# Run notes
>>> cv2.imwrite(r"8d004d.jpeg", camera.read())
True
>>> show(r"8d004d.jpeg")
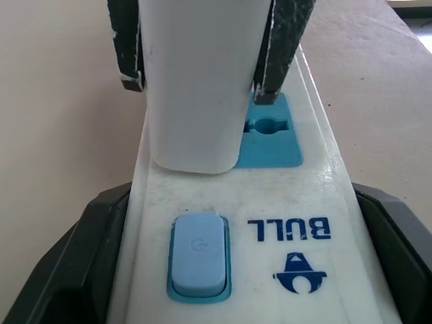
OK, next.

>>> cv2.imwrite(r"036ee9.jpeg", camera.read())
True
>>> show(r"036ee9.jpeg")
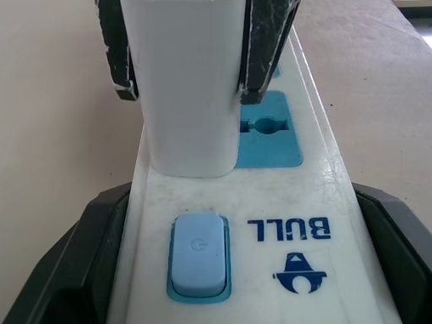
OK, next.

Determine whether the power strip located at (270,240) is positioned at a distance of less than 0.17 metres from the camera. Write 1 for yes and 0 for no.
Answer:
1
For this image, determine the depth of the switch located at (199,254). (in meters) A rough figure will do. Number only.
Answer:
0.07
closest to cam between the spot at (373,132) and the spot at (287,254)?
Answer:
spot at (287,254)
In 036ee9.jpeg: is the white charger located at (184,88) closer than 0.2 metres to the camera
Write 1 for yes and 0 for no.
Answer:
1
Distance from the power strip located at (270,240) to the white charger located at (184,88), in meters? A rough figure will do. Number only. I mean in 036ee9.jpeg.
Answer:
0.04
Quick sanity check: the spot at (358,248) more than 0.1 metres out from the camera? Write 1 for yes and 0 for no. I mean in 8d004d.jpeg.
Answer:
0
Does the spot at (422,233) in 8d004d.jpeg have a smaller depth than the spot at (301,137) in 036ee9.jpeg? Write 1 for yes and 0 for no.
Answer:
1
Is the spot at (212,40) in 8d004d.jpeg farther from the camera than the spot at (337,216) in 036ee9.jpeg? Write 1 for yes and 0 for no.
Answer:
0
